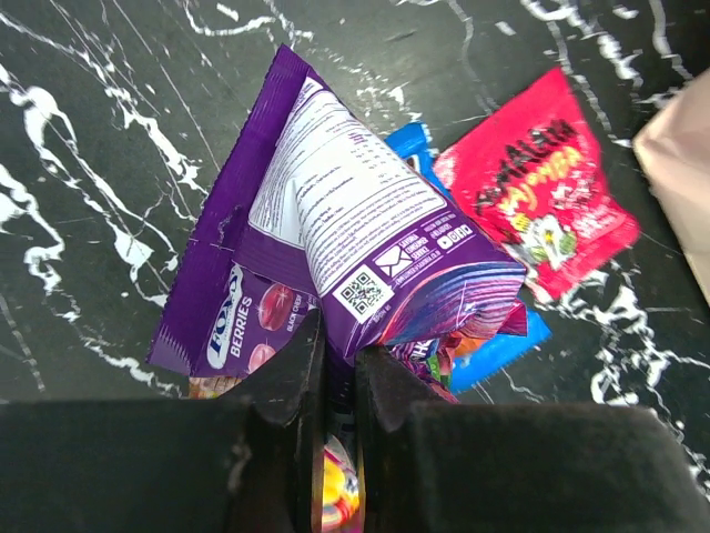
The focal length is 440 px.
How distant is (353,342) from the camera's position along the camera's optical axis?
110 mm

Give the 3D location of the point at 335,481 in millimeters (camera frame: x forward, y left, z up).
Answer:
(217, 6, -106)

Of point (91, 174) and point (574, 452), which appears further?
point (91, 174)

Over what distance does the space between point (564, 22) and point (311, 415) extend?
0.25m

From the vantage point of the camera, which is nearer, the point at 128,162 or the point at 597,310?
the point at 128,162

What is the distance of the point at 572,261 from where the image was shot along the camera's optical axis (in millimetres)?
236

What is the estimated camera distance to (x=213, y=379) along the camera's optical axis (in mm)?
181

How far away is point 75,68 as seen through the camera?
0.653 ft

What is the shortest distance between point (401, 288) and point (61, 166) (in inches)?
7.22

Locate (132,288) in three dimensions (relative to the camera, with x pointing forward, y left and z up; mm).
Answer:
(218, 108, -9)

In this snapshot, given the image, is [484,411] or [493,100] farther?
[493,100]

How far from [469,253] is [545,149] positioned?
14.1cm

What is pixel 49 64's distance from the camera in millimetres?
197

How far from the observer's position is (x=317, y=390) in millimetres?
97

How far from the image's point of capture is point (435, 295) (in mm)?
115

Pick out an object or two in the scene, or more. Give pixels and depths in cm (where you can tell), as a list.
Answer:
- blue candy bar (501,343)
- red packet (544,189): 23.0 cm

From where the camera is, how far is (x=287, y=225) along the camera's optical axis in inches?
5.68
